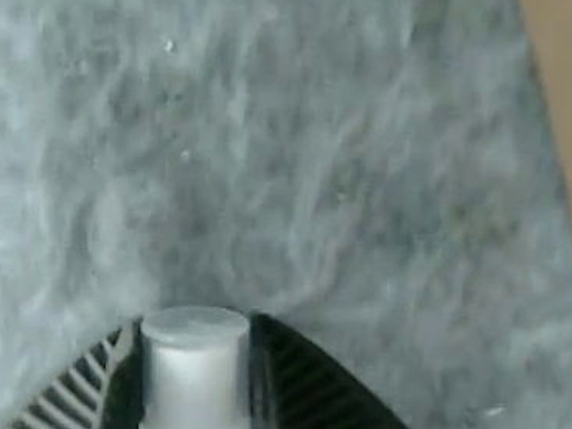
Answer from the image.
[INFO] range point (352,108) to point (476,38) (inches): 0.9
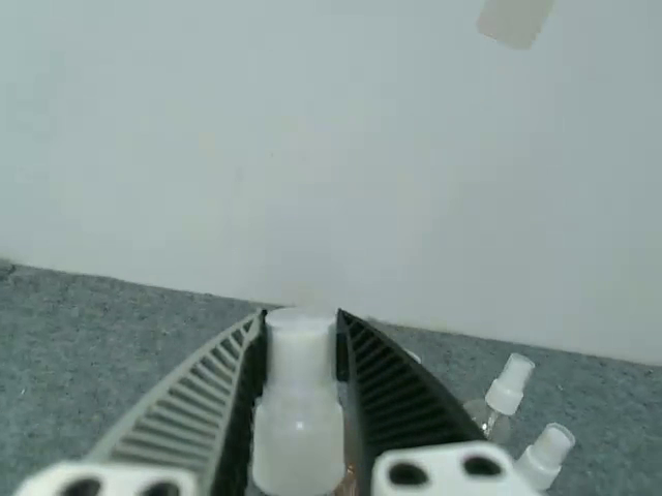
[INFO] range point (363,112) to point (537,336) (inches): 14.4
